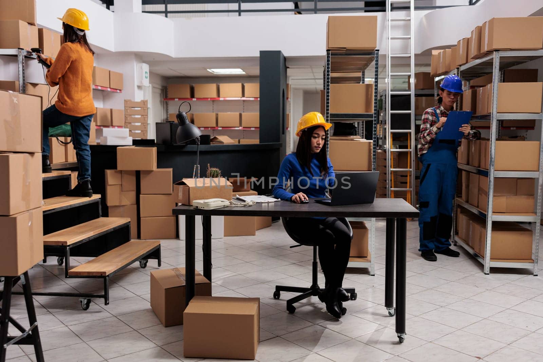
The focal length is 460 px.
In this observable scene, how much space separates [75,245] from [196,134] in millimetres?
1336

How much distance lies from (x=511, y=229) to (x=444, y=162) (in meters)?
0.92

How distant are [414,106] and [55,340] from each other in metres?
5.68

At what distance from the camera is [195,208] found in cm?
290

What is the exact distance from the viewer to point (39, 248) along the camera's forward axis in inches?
96.0

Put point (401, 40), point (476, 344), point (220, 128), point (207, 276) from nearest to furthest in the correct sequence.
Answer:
point (476, 344)
point (207, 276)
point (401, 40)
point (220, 128)

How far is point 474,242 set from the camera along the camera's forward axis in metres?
4.84

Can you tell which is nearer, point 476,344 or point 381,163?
point 476,344

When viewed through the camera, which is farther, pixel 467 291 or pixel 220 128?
pixel 220 128

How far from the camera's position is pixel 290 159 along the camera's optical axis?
140 inches

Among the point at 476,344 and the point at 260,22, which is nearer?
the point at 476,344

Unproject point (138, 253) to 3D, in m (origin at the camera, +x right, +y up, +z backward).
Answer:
(-1.17, -0.63, -4.07)

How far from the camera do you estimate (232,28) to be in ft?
26.1

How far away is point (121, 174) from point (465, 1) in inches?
268

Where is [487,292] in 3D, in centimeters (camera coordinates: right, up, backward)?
(181, -93, -389)

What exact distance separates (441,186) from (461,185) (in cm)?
110

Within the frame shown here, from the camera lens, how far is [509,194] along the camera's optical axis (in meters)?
4.48

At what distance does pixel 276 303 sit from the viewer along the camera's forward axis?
3.60 metres

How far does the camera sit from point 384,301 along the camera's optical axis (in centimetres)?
358

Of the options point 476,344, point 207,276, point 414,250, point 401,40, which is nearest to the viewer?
point 476,344

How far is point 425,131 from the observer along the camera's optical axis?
4957mm

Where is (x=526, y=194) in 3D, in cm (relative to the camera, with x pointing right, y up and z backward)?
(246, -13, -446)

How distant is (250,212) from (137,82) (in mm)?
6067
